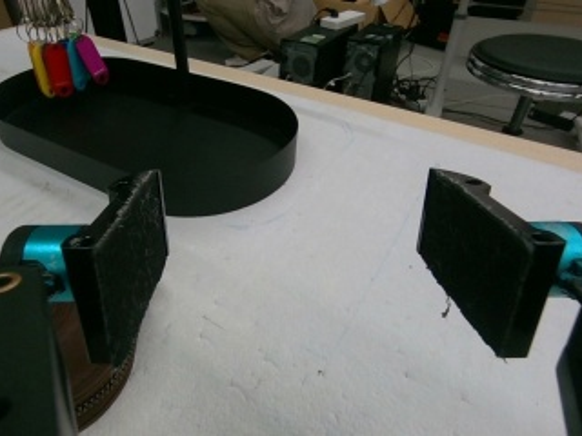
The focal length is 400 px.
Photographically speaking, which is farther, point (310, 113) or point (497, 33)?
point (497, 33)

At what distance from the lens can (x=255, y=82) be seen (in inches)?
18.79

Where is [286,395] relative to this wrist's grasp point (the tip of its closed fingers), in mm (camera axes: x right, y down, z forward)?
(-2, 71, 60)

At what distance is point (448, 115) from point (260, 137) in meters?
1.70

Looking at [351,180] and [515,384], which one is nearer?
[515,384]

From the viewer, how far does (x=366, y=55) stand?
1.62 m

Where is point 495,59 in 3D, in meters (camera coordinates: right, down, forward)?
(0.445, -0.348, 0.893)

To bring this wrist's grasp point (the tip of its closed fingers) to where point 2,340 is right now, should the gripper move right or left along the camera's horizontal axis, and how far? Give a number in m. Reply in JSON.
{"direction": "left", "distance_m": 0.042}

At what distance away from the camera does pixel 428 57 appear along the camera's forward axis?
2412 millimetres

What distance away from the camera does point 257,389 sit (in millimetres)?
174

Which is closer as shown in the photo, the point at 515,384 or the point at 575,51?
the point at 515,384

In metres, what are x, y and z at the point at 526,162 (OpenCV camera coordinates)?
(0.187, -0.044, 0.329)

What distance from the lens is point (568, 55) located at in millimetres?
909

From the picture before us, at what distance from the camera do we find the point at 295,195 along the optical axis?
284 millimetres

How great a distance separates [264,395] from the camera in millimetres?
172

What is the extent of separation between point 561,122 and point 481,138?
1.74 meters

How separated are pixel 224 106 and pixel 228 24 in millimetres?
2347

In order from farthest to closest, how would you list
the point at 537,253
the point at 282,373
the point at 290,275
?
1. the point at 290,275
2. the point at 282,373
3. the point at 537,253

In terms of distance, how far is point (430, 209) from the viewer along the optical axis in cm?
11.2

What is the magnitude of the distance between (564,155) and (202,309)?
0.33 meters

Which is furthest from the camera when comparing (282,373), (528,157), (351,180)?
(528,157)

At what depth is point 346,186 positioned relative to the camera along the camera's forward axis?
295 mm

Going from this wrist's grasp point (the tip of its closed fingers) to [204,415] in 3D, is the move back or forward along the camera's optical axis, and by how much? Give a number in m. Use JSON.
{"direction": "forward", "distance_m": 0.051}

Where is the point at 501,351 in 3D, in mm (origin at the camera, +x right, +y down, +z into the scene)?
(42, 27, 83)

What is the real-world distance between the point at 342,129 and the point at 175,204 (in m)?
0.18

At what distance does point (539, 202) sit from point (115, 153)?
1.063 ft

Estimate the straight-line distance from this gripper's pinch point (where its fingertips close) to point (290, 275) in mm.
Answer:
117
